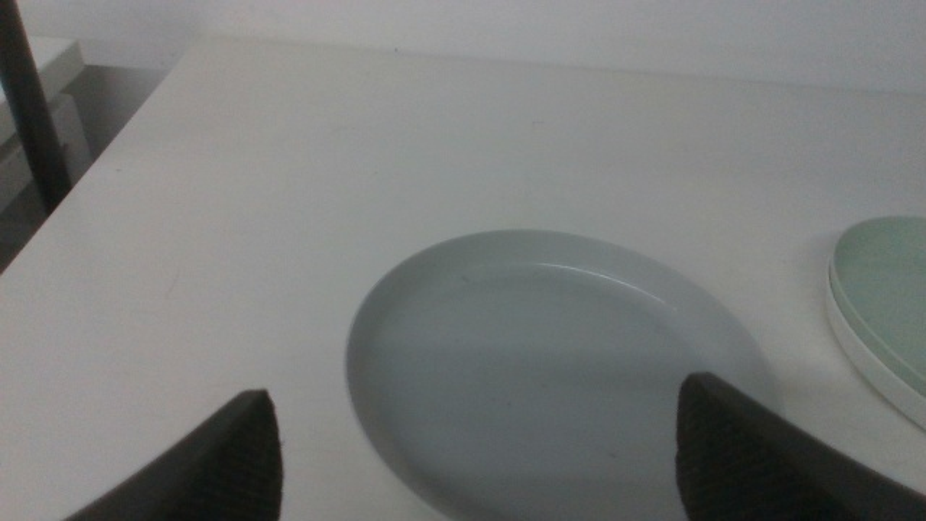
The side offset from the fingertips to the dark pole at <18, 64> works out to 25 cm to the left.
Aiming the end effector at the dark pole at <18, 64> requires, in the camera image, a move up.
The dark pole at <18, 64> lies ahead of the gripper tips, along the gripper axis, by 28 cm.
